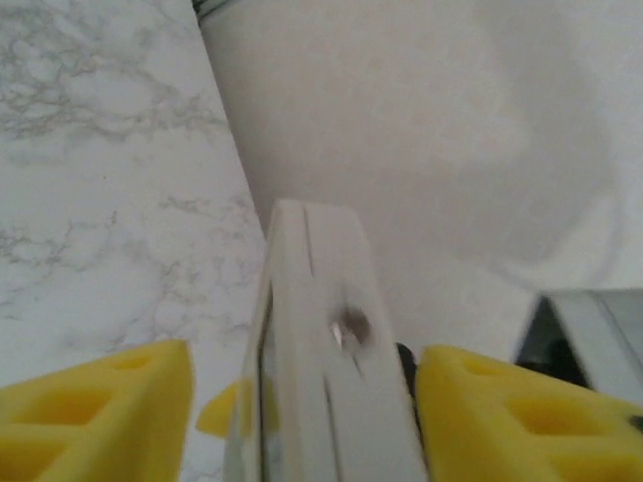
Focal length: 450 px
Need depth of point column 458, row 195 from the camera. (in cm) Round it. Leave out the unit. 64
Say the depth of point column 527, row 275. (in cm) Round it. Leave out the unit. 62
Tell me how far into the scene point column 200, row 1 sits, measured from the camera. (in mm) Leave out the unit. 729
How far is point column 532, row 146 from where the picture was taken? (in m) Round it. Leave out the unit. 0.60
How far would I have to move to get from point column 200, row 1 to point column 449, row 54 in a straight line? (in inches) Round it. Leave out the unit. 16
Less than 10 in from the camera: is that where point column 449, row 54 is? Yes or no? No
